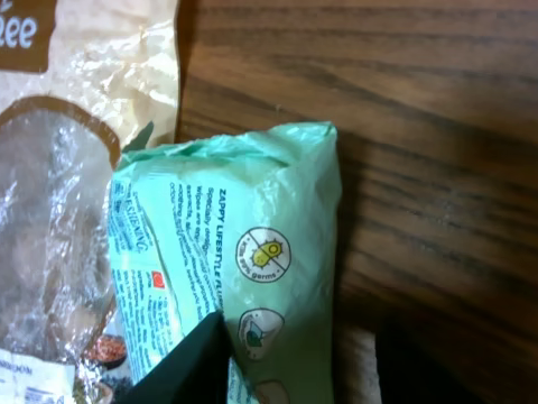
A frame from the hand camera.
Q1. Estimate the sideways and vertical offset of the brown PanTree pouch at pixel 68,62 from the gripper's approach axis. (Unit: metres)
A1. left: 0.083 metres, up: 0.063 metres

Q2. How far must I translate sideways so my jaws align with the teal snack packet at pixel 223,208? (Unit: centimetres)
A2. left: 2.0 centimetres

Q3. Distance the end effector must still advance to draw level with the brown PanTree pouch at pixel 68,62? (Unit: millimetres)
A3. ~58 millimetres

